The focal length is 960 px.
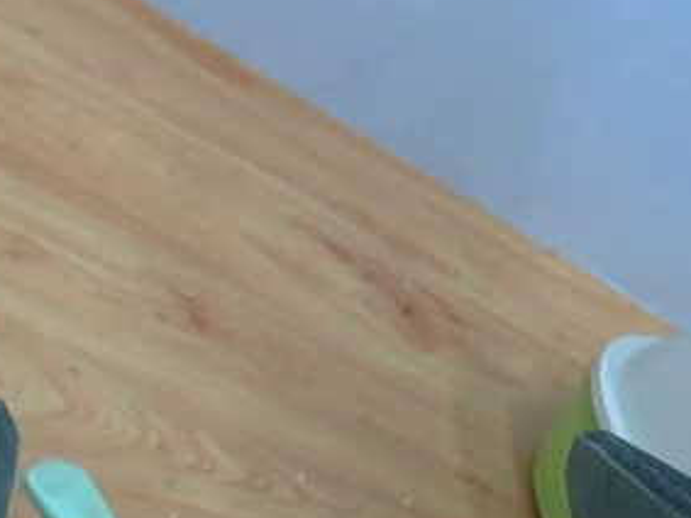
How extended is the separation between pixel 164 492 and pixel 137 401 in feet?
0.149

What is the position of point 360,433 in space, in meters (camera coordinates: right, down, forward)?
(0.007, 0.092, 0.498)

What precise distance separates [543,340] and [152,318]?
30.6cm

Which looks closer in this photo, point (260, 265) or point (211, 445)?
point (211, 445)

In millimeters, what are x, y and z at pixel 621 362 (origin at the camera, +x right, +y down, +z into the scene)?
(147, 56, 514)

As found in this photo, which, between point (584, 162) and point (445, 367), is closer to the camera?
point (445, 367)

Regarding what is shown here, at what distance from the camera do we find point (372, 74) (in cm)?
66.3

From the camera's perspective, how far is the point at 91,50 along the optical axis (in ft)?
1.859

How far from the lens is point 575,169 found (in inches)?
27.75

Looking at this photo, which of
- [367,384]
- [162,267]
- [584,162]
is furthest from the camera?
[584,162]

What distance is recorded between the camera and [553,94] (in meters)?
0.664

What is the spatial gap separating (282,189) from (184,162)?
0.067 metres

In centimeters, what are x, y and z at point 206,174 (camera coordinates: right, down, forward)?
(-8.1, -4.8, 55.6)

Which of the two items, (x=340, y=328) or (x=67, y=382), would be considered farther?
(x=340, y=328)

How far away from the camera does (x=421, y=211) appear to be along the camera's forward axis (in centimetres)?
67.5

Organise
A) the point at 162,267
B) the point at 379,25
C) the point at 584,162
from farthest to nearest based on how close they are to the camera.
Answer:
1. the point at 584,162
2. the point at 379,25
3. the point at 162,267

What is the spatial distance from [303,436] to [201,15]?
310 millimetres

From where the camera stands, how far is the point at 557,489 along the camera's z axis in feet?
1.703

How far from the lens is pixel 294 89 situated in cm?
67.3

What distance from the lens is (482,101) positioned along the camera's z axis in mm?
671

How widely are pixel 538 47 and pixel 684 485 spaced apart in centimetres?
55.8

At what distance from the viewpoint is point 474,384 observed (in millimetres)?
584

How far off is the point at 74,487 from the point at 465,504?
0.331 metres
